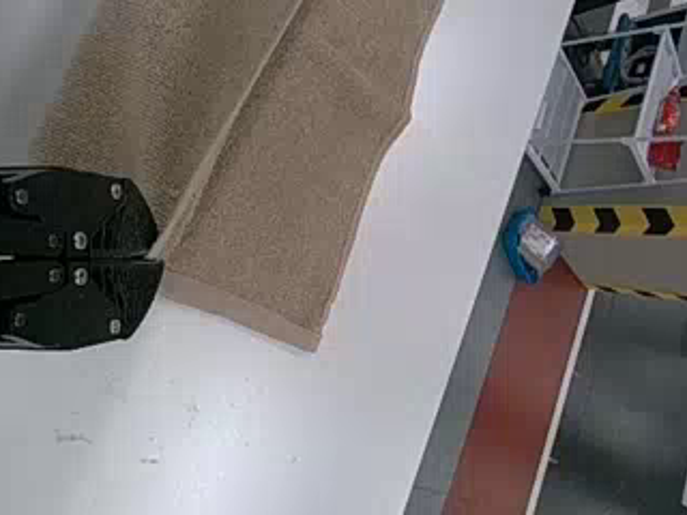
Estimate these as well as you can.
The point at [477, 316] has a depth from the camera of two hundred six centimetres.
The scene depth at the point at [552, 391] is two hundred sixty-seven centimetres.
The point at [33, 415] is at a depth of twenty-three centimetres.
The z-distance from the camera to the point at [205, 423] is twenty-nine centimetres.
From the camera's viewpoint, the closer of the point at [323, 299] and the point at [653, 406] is the point at [323, 299].
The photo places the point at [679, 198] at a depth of one hundred ninety-three centimetres.
